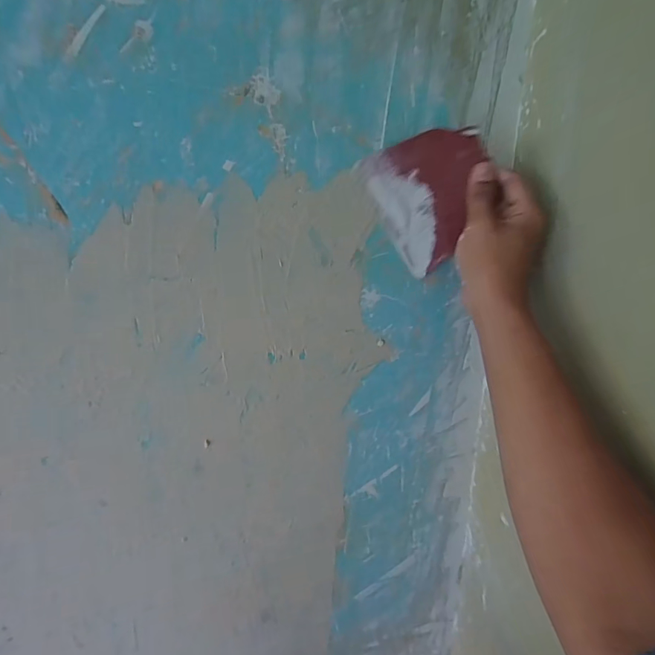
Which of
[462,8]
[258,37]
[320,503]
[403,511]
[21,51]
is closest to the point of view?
[21,51]

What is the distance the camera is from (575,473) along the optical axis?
311 mm

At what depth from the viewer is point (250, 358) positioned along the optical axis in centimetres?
37.7

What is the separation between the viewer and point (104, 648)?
389 mm

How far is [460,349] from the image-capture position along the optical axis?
0.47m

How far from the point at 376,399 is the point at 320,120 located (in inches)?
10.44

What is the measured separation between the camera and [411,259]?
0.41m

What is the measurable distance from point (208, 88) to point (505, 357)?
1.013 ft

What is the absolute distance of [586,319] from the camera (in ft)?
1.22

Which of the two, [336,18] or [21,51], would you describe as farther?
[336,18]

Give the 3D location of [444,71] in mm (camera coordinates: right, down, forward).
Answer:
(104, -227, 381)

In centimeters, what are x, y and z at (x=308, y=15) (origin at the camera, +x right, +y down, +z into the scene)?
(-1.4, -23.6, 32.6)

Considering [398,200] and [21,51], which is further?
[398,200]

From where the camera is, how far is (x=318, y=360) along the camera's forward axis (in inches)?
15.87

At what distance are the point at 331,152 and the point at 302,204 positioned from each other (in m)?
0.05

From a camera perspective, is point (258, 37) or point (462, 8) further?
point (462, 8)

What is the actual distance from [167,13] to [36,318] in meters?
0.23

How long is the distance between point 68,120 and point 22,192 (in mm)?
56

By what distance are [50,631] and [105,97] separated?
1.412ft

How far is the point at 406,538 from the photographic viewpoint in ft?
1.67

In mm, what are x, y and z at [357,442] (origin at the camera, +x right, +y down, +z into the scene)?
(32, 120, 446)

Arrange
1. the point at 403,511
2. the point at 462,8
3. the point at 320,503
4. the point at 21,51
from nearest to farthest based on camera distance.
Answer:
the point at 21,51 → the point at 462,8 → the point at 320,503 → the point at 403,511

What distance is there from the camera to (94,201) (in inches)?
11.92
